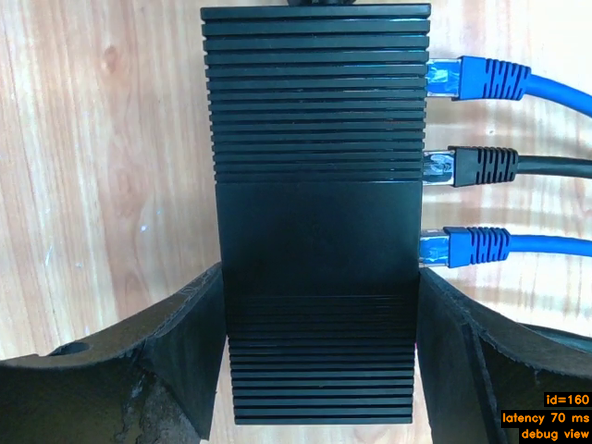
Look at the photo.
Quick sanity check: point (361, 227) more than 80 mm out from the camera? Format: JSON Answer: {"result": true}
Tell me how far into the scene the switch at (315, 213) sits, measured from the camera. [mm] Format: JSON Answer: {"result_mm": 125}
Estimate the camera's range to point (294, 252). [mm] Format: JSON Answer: {"result_mm": 129}
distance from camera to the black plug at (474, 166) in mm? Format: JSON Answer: {"result_mm": 129}
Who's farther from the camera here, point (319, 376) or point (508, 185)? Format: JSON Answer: {"result": "point (508, 185)"}
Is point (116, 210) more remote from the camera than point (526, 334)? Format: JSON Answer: {"result": true}
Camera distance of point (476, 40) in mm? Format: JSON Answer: {"result_mm": 148}
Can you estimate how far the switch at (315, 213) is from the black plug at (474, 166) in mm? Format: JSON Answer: {"result_mm": 56}
